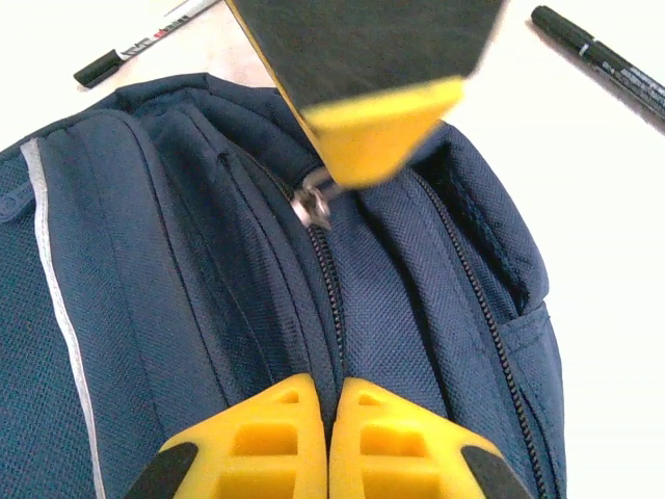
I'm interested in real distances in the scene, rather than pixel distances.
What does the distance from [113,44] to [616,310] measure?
1.272ft

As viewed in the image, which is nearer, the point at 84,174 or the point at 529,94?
the point at 84,174

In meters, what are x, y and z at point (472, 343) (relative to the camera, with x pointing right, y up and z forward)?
(0.038, -0.023, 0.105)

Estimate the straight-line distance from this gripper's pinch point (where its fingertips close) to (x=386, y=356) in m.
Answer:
0.018

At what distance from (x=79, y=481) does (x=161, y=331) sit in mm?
47

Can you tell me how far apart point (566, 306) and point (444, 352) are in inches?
3.56

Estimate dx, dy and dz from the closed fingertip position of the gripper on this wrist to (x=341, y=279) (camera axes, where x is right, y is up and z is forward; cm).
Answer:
(0.3, 2.7, 1.3)

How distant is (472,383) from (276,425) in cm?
5.4

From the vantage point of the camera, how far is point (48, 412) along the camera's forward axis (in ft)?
0.394

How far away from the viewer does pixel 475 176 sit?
0.124 meters

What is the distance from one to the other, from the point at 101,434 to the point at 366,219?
0.095 metres

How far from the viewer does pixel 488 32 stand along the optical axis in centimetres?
7.3

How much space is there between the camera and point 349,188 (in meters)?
0.120

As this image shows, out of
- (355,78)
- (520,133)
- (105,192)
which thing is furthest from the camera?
(520,133)

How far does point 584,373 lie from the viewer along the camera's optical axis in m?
0.154

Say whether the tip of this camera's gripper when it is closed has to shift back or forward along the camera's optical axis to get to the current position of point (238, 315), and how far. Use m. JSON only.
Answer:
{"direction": "forward", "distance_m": 0.024}

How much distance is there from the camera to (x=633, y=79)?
0.173 meters

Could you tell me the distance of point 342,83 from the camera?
72 millimetres

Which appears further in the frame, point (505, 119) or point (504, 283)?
point (505, 119)

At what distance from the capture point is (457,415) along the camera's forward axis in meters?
0.098

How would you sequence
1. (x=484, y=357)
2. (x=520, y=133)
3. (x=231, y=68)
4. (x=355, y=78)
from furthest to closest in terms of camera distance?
(x=231, y=68)
(x=520, y=133)
(x=484, y=357)
(x=355, y=78)

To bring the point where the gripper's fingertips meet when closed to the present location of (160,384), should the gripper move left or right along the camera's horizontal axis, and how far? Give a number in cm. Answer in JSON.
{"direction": "left", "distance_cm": 4.7}

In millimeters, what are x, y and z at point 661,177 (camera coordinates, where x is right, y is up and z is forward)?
(136, 31, 164)

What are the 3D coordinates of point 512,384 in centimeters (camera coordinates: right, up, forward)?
(5.0, -3.5, 10.9)

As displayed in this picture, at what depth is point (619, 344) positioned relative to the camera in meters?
0.152

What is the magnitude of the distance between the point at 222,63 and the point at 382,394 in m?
0.264
